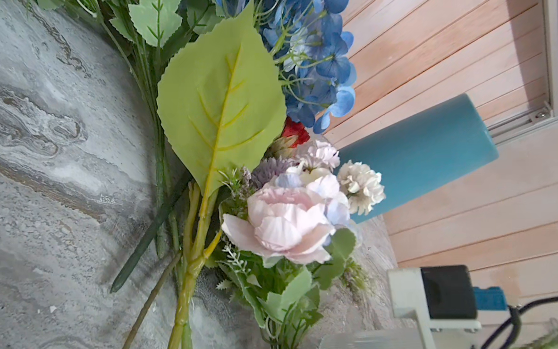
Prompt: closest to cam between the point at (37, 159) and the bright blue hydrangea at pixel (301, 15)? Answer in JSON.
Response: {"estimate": "point at (37, 159)"}

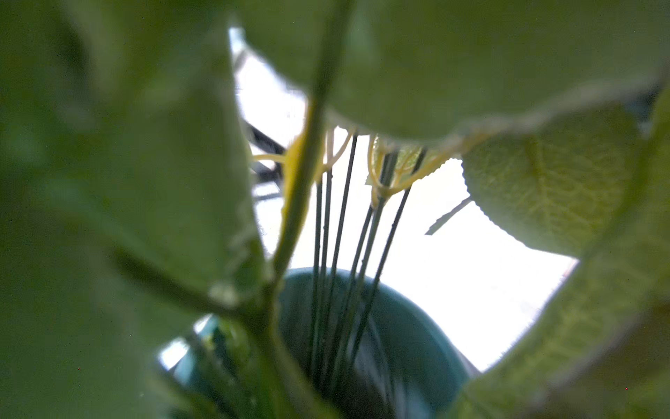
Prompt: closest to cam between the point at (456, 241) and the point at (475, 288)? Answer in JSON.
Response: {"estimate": "point at (475, 288)"}

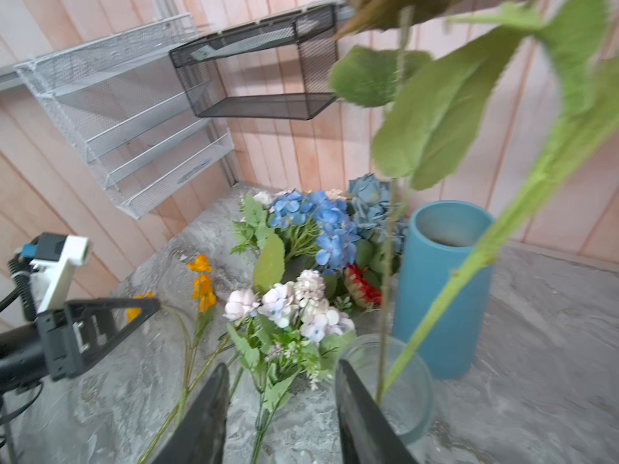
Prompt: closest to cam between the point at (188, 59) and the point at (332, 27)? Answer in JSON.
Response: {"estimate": "point at (332, 27)"}

